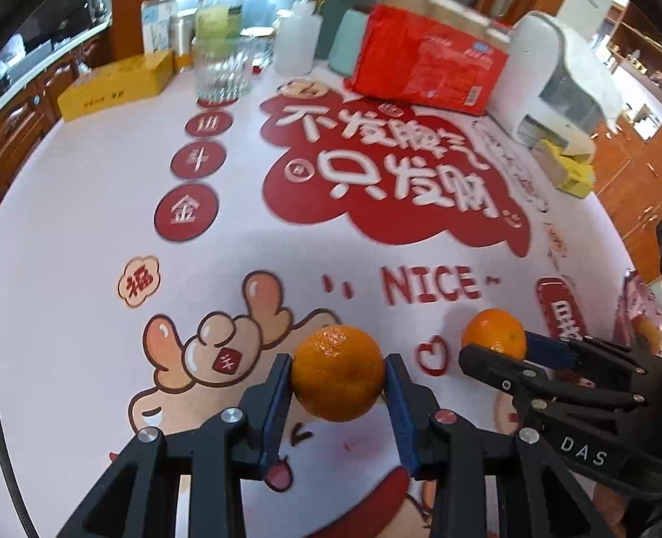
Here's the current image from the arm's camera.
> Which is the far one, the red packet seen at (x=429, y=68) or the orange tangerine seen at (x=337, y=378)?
The red packet is further.
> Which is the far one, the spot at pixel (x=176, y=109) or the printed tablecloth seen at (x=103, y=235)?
The spot at pixel (x=176, y=109) is further.
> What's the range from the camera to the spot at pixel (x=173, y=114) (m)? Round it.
Depth: 0.28 m.
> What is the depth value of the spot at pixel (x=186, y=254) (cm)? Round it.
Close to 19 cm.
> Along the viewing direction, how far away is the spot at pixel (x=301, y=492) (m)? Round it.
Roughly 0.13 m.
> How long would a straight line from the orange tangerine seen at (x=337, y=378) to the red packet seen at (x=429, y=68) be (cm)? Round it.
It's about 44 cm.
